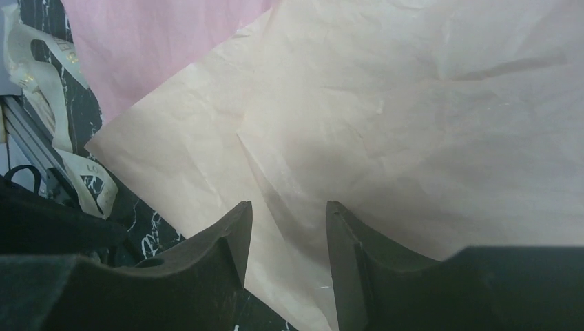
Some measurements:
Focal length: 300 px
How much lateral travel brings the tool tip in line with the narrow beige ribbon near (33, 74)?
Left 31.5 cm.
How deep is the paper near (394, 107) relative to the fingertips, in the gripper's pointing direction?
Approximately 2.2 cm.
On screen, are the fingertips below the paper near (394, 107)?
Yes.
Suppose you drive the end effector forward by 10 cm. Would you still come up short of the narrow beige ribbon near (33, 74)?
Yes.
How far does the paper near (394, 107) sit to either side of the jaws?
Right 4.7 cm.
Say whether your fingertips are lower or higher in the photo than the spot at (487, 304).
Higher.
